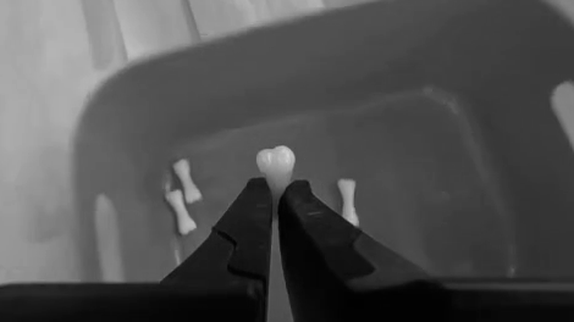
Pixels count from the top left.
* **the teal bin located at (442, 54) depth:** 0.206 m.
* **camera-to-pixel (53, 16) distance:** 0.251 m.
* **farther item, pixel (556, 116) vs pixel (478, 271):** Pixel (478, 271).
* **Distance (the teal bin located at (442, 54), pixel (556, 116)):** 0.056 m.
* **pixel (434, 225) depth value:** 0.218 m.
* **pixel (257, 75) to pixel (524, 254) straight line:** 0.157 m.
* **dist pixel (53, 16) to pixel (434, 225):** 0.274 m.
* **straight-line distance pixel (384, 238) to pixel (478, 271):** 0.047 m.
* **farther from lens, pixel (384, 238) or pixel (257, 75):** Pixel (384, 238).
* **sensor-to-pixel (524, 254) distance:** 0.209 m.
